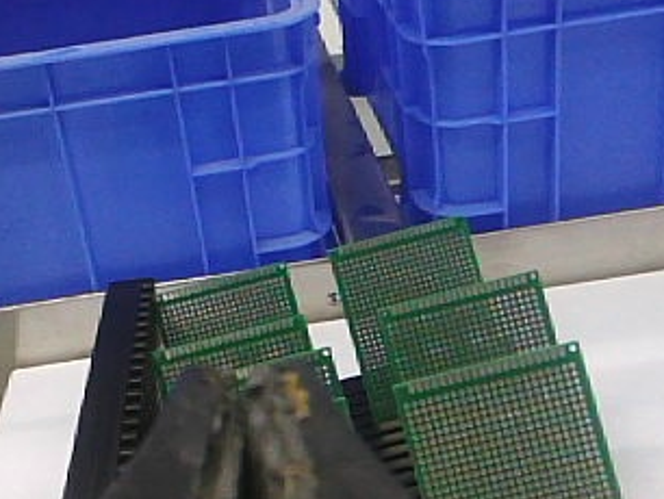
* **point-to-point distance the circuit boards at (511, 461)–the rack at (120, 376):** 14.7 cm.
* **point (205, 315) → point (658, 335) length:** 24.7 cm.
* **nearest pick (the rack at (120, 376), the circuit boards at (511, 461)):** The circuit boards.
* **estimated depth of point (33, 434):** 53.9 cm.
* **farther item, point (96, 352) vs point (560, 57):** Point (560, 57).
* **foreground pick, point (658, 335) vs point (205, 315):** Point (205, 315).
* **camera range to point (463, 40):** 55.2 cm.
* **real distance point (33, 434) to point (560, 57):** 33.4 cm.
